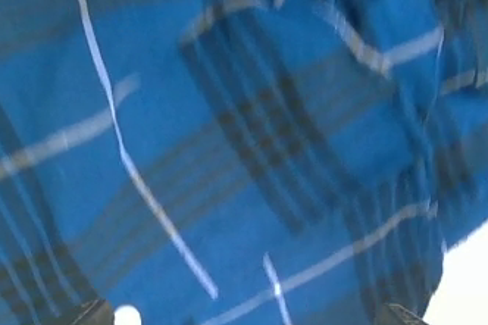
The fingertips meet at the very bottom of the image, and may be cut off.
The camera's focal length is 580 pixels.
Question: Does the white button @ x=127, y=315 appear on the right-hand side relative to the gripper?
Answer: Nope.

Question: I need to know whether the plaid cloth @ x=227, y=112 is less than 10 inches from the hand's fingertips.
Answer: Yep.

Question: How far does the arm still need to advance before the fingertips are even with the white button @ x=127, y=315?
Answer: About 65 millimeters, forward only.

